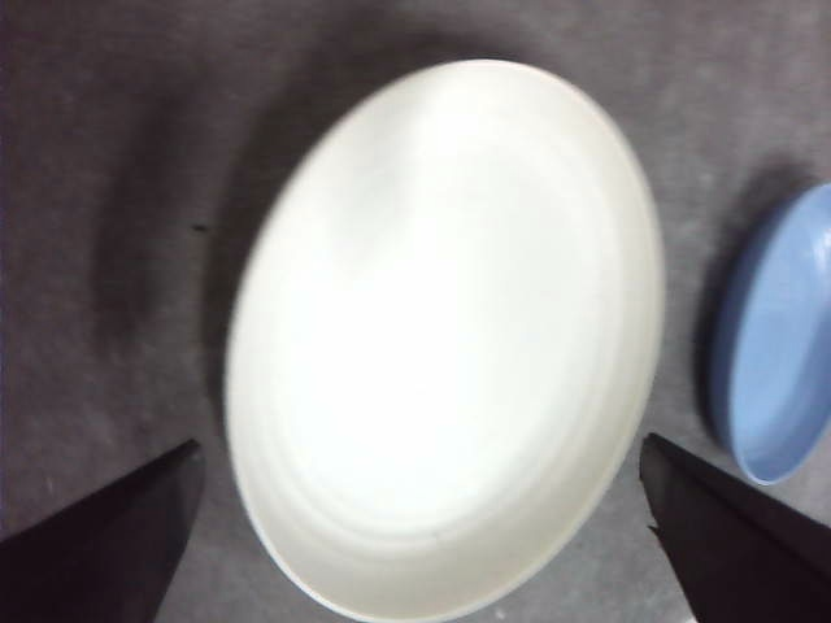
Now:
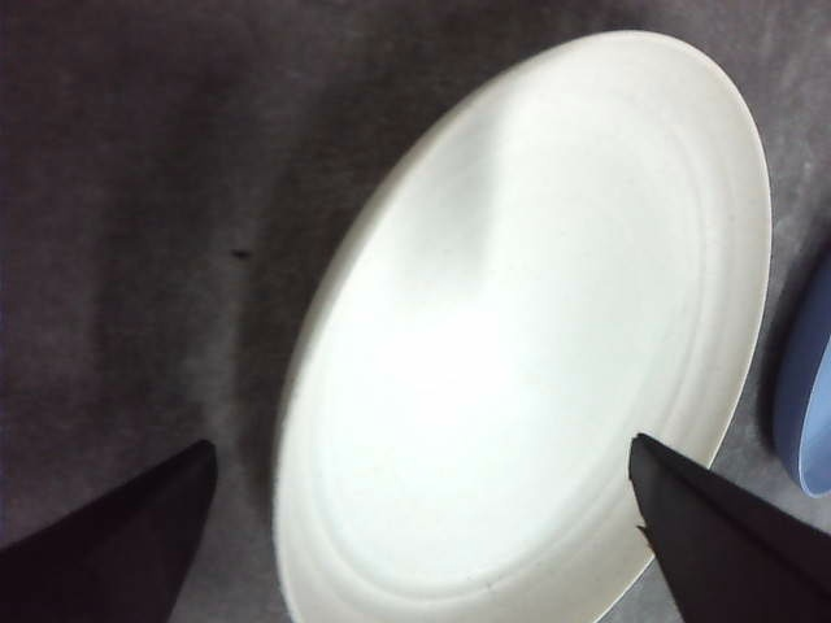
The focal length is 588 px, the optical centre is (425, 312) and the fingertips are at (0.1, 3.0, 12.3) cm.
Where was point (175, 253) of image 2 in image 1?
[151, 226]
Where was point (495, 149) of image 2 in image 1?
[403, 153]
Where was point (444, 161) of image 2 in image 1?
[356, 160]
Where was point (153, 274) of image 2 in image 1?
[135, 241]
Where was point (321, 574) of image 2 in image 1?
[280, 501]
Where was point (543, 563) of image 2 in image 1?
[487, 520]
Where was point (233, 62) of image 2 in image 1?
[187, 89]
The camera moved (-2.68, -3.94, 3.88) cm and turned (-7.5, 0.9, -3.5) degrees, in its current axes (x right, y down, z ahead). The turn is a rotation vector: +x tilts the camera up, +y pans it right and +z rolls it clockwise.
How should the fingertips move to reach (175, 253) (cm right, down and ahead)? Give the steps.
In image 1: (151, 226)
Lens distortion: small
Corrected for the turn = (151, 226) rotated by (7.5, -0.9, 3.5) degrees = (139, 127)
Disparity in y = 127 - 253 = -126 px
Pixels from centre = 127 - 312 = -185 px
Depth = (focal length × move down - pixels from centre × move ahead) / disparity = (588 × (-3.94) - (-185) × 3.88) / (-126) = (-2316.72 - (-717.8)) / (-126) = -1598.92 / (-126) = 12.7 cm
Right of the camera = (x - centre x) × depth / focal length = (175 - 425) × 12.7 / 588 = -5.4 cm
Down from the camera = (y - centre y) × depth / focal length = (253 - 312) × 12.7 / 588 = -1.3 cm
From the fingertips = (right, down, depth) - fingertips = (-5.4, -1.3, 12.7) - (0.1, 3.0, 12.3) = (-5.5, -4.3, 0.4) cm
Between the fingers? no
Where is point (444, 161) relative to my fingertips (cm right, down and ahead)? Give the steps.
In image 1: (356, 160)
Lens distortion: small
Corrected for the turn = (356, 160) rotated by (7.5, -0.9, 3.5) degrees = (356, 70)
Disparity in y = 70 - 161 = -91 px
Pixels from centre = 70 - 312 = -242 px
Depth = (focal length × move down - pixels from centre × move ahead) / disparity = (588 × (-3.94) - (-242) × 3.88) / (-91) = (-2316.72 - (-938.96)) / (-91) = -1377.76 / (-91) = 15.1 cm
Right of the camera = (x - centre x) × depth / focal length = (444 - 425) × 15.1 / 588 = 0.5 cm
Down from the camera = (y - centre y) × depth / focal length = (161 - 312) × 15.1 / 588 = -3.9 cm
From the fingertips = (right, down, depth) - fingertips = (0.5, -3.9, 15.1) - (0.1, 3.0, 12.3) = (0.4, -6.9, 2.8) cm
Between the fingers? no
